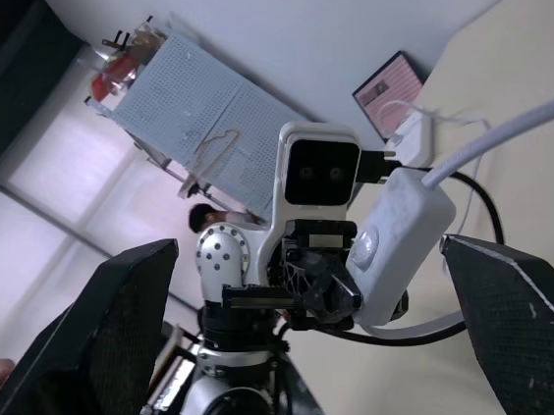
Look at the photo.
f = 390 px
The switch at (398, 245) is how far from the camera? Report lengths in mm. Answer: 120 mm
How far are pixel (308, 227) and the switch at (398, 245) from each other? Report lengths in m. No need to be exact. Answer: 0.10 m
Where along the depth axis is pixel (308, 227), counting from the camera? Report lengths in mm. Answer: 220 mm
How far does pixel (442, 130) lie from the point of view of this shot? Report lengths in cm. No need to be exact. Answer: 61 cm
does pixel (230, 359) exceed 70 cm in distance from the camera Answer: no
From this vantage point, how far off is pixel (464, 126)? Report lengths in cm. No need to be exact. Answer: 55 cm
